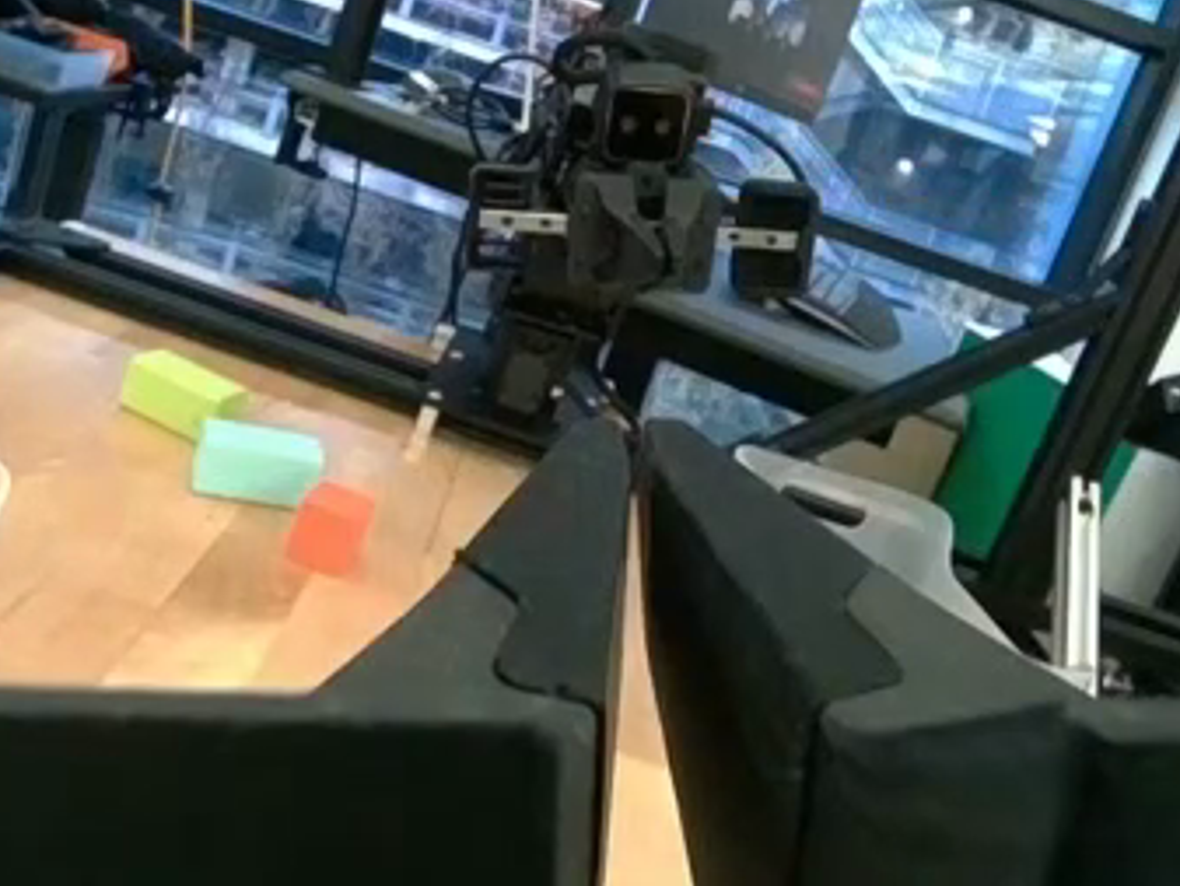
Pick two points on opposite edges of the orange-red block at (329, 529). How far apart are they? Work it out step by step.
Real span ≈ 3.9 cm
Edges: (317, 568), (344, 488)
Span in pixels = √((344 − 317)² + (568 − 488)²) = 84 px
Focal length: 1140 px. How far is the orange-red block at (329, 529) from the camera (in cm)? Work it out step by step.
Distance = focal length × real span / span in pixels = 1140 × 3.9 / 84 = 52.9 cm
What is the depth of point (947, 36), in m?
3.458
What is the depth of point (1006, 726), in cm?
4.0
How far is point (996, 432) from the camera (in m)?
2.973
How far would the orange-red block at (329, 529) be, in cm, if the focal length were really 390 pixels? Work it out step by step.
Distance = focal length × real span / span in pixels = 390 × 3.9 / 84 = 18.1 cm
